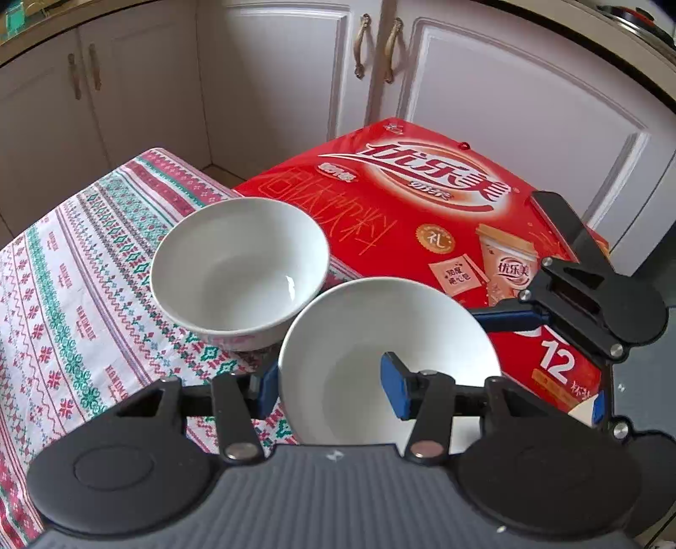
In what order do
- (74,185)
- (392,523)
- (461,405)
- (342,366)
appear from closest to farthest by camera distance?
1. (392,523)
2. (461,405)
3. (342,366)
4. (74,185)

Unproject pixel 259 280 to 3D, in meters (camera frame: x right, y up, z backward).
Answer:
(-0.055, 0.003, -0.227)

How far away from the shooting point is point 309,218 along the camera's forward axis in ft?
0.652

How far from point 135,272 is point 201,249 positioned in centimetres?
7.9

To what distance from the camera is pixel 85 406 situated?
0.152 m

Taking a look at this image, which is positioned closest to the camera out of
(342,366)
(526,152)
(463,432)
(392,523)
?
(392,523)

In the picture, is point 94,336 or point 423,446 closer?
point 423,446

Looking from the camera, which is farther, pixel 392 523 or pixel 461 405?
pixel 461 405

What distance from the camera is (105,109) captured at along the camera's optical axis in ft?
1.965

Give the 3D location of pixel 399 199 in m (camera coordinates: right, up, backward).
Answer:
(0.068, 0.090, -0.322)

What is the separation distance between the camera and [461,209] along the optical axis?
0.328 m

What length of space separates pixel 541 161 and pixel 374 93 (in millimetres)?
352

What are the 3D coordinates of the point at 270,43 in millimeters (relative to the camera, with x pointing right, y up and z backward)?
(-155, 584, -588)

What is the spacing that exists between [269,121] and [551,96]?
691 millimetres

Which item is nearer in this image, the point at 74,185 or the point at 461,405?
the point at 461,405

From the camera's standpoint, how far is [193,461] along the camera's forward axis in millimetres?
53

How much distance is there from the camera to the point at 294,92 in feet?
2.159

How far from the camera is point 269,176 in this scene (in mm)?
328

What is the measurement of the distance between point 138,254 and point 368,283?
0.672ft

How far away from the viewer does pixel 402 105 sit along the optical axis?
1.799 ft

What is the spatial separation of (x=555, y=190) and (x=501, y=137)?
14.2 cm

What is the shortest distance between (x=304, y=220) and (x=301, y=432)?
0.129 metres

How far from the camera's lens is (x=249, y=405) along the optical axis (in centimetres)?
9.9
